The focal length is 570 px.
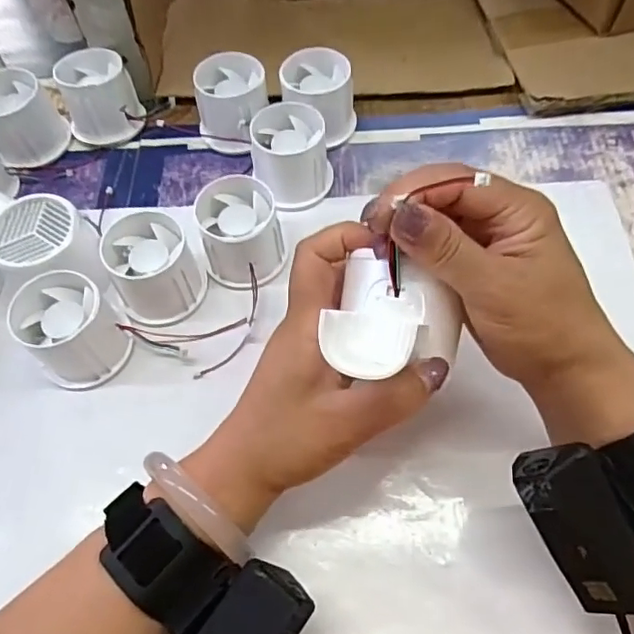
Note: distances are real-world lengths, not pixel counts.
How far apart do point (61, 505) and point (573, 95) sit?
1.523 feet

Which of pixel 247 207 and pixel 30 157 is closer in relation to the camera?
pixel 247 207

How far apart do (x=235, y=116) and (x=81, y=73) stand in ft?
0.43

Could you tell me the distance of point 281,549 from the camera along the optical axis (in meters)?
0.30

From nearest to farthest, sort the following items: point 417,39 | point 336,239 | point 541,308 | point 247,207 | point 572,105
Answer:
1. point 541,308
2. point 336,239
3. point 247,207
4. point 572,105
5. point 417,39

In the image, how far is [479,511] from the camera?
304 millimetres

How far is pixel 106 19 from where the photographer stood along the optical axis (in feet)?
1.36

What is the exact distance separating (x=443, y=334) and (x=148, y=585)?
165 millimetres

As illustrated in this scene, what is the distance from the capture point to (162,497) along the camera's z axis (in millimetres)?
257

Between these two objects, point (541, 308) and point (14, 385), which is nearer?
point (541, 308)

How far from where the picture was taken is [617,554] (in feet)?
0.75

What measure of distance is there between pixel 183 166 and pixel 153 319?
134 millimetres

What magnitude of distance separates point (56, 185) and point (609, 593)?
1.411ft

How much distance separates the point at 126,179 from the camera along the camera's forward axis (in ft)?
1.41

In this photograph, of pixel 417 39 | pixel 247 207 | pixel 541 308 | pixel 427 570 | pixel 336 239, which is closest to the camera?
pixel 541 308

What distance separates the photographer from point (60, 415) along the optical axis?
0.38 meters

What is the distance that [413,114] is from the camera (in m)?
0.45

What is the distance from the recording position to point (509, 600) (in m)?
0.28

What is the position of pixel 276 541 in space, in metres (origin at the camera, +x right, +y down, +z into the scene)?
(-0.021, 0.119, 0.300)

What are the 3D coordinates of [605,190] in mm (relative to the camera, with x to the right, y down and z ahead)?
(203, -89, 401)

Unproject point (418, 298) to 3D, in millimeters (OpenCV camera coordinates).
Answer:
(44, -8, 246)

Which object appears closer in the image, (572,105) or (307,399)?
(307,399)

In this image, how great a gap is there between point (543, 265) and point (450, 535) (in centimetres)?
15.4
